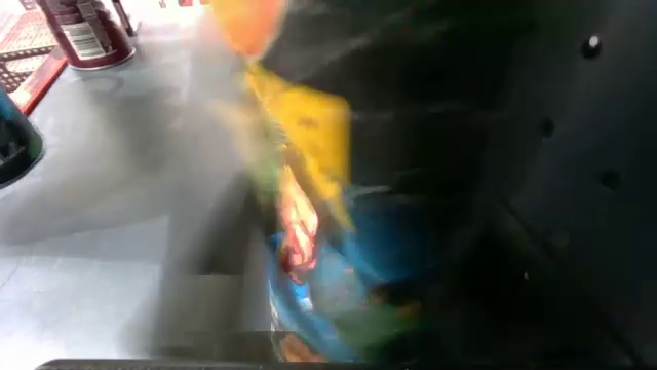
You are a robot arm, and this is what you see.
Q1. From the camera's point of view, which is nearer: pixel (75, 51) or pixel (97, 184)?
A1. pixel (97, 184)

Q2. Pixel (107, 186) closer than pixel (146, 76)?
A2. yes

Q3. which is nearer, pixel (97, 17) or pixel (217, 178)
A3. pixel (217, 178)

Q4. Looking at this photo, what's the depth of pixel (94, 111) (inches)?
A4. 12 inches

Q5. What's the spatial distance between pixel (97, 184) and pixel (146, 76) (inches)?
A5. 6 inches

